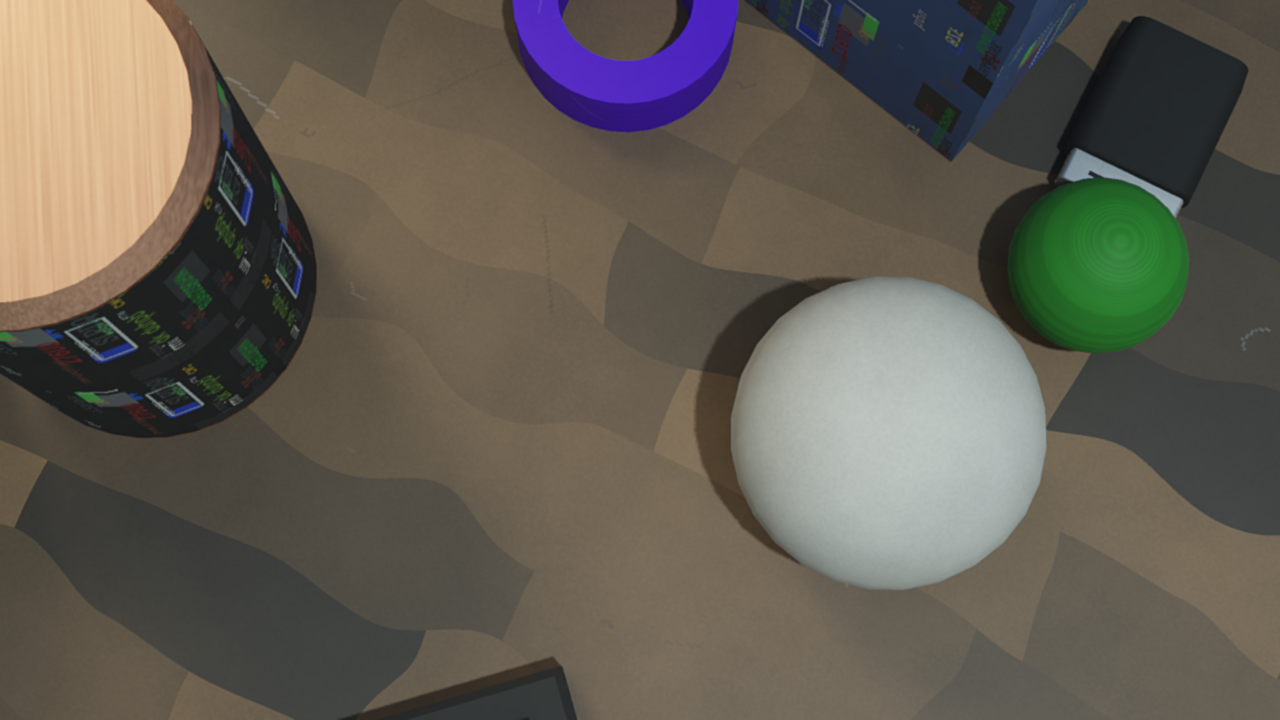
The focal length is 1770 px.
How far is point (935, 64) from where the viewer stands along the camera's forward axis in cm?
39.0

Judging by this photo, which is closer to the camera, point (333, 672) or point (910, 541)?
point (910, 541)

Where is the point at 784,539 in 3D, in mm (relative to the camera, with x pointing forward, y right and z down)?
(367, 30, 37)

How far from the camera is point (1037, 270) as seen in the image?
1.275 ft

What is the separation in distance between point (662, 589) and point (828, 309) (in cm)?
8.2

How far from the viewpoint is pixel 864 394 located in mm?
346

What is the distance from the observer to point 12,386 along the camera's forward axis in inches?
16.24

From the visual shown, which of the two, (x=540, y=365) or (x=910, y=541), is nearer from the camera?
(x=910, y=541)

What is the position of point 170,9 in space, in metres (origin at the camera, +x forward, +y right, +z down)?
(0.319, -0.085, -0.063)

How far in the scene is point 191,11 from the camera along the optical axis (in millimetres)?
434

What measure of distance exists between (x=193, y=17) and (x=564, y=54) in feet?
0.313

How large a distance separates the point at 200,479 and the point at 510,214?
0.313 feet

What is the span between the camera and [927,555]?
355mm

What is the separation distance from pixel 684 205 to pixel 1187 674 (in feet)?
0.519

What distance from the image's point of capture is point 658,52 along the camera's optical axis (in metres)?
0.433

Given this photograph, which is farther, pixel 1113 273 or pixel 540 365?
pixel 540 365

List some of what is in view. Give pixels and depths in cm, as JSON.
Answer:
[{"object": "plug", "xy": [1155, 113], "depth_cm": 41.8}]

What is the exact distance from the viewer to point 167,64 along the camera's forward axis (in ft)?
1.029
